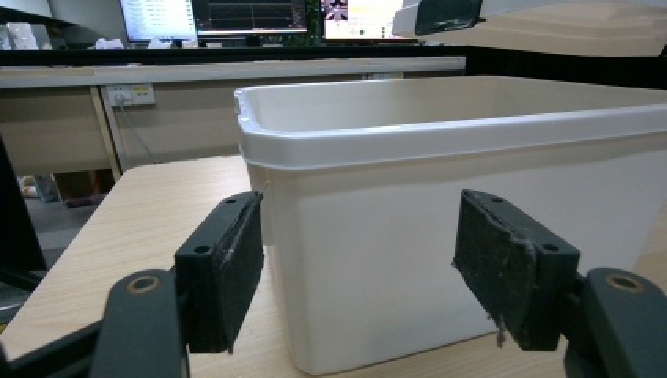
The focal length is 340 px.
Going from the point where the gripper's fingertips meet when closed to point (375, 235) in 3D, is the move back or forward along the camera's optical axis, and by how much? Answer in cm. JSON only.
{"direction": "forward", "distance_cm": 3.6}

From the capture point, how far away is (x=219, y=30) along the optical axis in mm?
2092

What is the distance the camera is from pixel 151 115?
140.4cm

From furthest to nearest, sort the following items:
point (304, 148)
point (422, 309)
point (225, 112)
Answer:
point (225, 112), point (422, 309), point (304, 148)

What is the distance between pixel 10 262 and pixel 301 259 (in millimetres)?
1369

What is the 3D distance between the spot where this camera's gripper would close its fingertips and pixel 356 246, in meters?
0.040

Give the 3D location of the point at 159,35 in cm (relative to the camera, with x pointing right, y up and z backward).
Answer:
(-119.4, 105.5, -232.6)

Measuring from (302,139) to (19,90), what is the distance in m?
1.656

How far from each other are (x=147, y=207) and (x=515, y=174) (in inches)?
13.98

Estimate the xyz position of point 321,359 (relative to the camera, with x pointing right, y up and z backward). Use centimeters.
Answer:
(-0.6, -8.6, -17.3)

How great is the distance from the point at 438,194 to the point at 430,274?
0.045m

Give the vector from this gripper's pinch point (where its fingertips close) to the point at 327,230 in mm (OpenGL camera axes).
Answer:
(-12, -10, -28)

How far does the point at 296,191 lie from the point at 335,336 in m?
0.082

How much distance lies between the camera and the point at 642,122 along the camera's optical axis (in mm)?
160

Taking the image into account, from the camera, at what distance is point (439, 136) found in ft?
0.432

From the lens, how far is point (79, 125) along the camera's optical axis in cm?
135.0

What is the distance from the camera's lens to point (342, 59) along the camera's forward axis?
4.548 feet

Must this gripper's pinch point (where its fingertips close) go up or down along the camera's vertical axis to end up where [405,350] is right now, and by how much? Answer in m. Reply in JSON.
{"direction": "down", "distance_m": 0.082}

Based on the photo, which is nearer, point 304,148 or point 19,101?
point 304,148

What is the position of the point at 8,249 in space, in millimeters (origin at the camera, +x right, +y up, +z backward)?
(-999, -185, -1043)

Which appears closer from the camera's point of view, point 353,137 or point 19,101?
point 353,137

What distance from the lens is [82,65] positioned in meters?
1.174

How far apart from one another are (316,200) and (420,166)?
0.148 feet

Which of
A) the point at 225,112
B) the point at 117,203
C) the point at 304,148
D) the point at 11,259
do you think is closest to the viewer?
the point at 304,148

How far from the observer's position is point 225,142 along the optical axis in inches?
59.01

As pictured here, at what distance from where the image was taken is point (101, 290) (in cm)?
23.9

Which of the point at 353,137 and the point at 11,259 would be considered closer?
the point at 353,137
